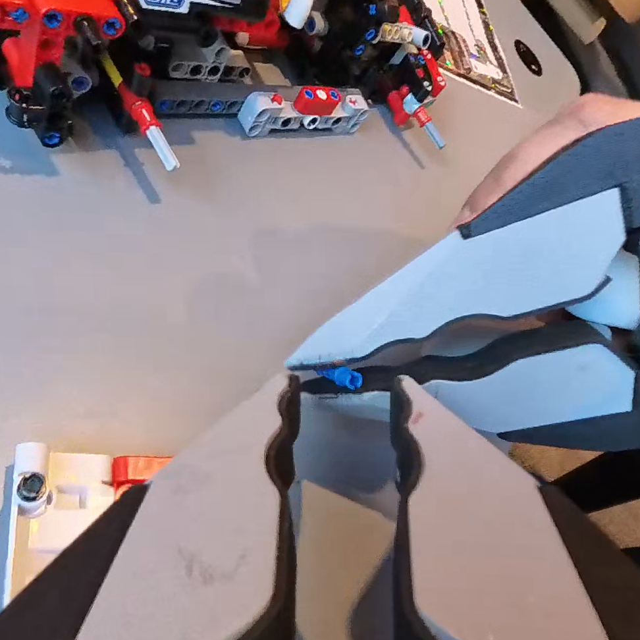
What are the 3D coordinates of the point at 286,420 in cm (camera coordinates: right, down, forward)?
(-0.7, 2.3, 11.6)

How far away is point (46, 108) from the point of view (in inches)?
6.75

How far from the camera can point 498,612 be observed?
6.4cm

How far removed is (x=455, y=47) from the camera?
16.11 inches

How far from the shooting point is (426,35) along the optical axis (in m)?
0.299

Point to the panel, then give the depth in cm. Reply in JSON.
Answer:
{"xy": [51, 510], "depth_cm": 13.2}

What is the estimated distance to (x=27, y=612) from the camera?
6.7 centimetres

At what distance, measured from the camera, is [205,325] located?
19.2 centimetres

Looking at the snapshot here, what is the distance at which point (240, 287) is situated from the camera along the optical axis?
0.209 metres

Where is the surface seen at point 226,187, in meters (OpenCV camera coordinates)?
(-0.036, -0.049, 0.230)

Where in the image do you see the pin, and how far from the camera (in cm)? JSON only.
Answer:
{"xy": [344, 380], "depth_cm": 15.8}

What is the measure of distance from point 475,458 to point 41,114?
0.511 feet

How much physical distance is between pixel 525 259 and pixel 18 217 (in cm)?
15.0

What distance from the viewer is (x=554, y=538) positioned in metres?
0.076
